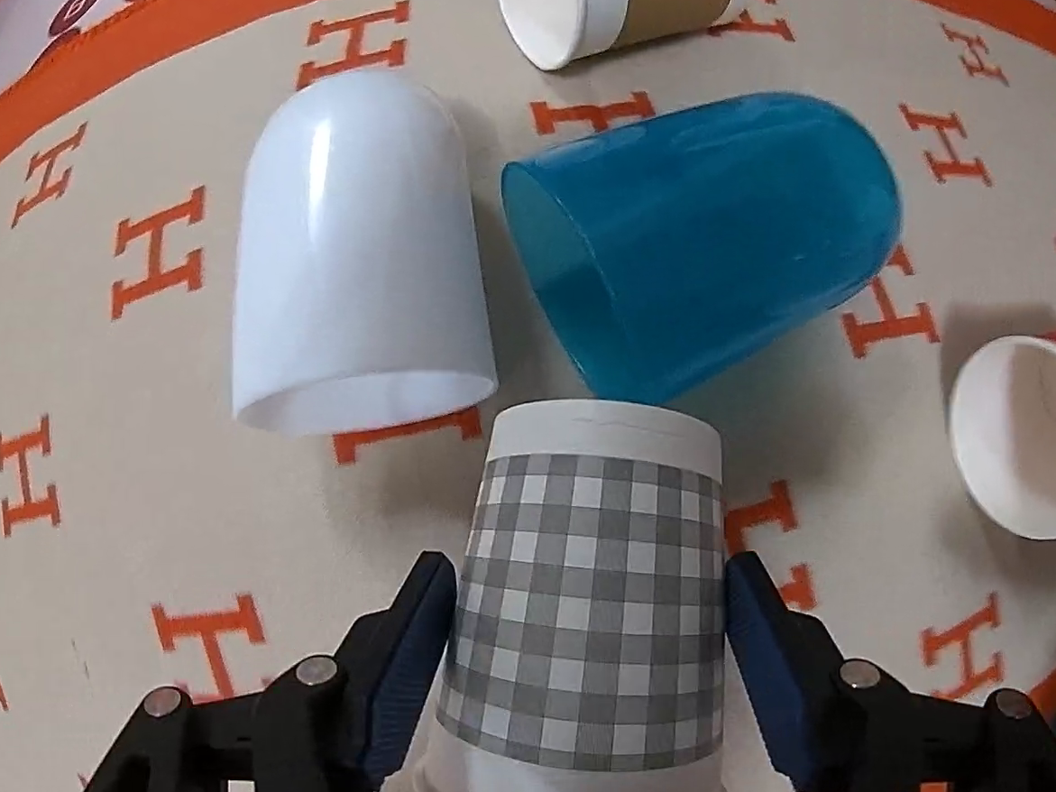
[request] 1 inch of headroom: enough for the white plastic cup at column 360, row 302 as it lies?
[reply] no
